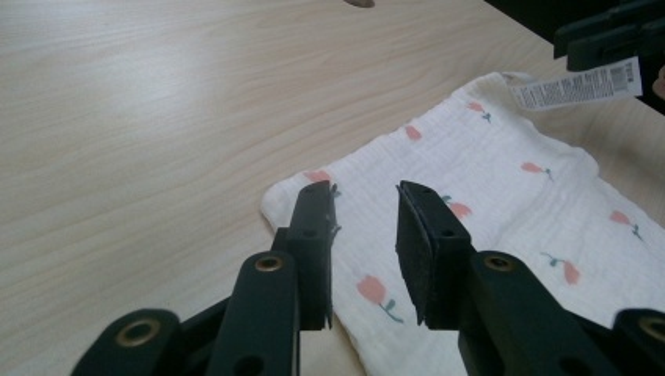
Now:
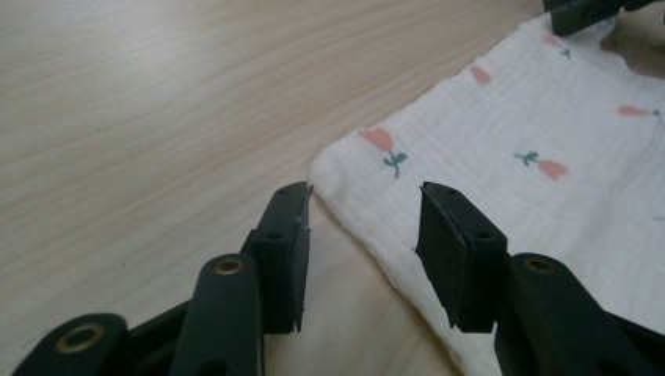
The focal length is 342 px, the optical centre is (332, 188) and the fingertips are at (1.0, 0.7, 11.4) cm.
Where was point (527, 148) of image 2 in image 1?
[443, 192]
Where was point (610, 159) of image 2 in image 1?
[506, 205]
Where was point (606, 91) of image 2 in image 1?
[515, 149]
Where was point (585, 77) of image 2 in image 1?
[500, 137]
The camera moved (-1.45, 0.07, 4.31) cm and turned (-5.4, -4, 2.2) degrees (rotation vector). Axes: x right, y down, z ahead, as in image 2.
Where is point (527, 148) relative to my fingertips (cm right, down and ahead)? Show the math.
Match in image 1: (443, 192)
Lens distortion: small
Corrected for the turn = (443, 192) rotated by (5.4, 4, -2.2) degrees = (470, 155)
Disparity in x = 470 - 527 = -57 px
Pixels from centre = 470 - 332 = 138 px
Depth = (focal length × move right - pixels from centre × move ahead) / disparity = (342 × (-1.45) - 138 × 4.31) / (-57) = (-495.9 - 594.78) / (-57) = -1090.68 / (-57) = 19.1 cm
Right of the camera = (x - centre x) × depth / focal length = (527 - 332) × 19.1 / 342 = 10.9 cm
Down from the camera = (y - centre y) × depth / focal length = (148 - 188) × 19.1 / 342 = -2.2 cm
Offset = (right, down, depth) - fingertips = (10.9, -2.2, 19.1) - (1.0, 0.7, 11.4) = (9.9, -2.9, 7.7) cm
Would closing now pinch that exact spot? no
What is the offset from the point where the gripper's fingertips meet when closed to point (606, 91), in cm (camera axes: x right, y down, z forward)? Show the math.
Match in image 1: (515, 149)
Lens distortion: small
Corrected for the turn = (515, 149) rotated by (5.4, 4, -2.2) degrees = (548, 106)
Disparity in x = 548 - 606 = -58 px
Pixels from centre = 548 - 332 = 216 px
Depth = (focal length × move right - pixels from centre × move ahead) / disparity = (342 × (-1.45) - 216 × 4.31) / (-58) = (-495.9 - 930.96) / (-58) = -1426.86 / (-58) = 24.6 cm
Right of the camera ≈ 19.9 cm
Down from the camera ≈ -7.1 cm
Offset = (right, down, depth) - fingertips = (19.9, -7.1, 24.6) - (1.0, 0.7, 11.4) = (18.9, -7.8, 13.2) cm
Would closing now pinch that exact spot? no
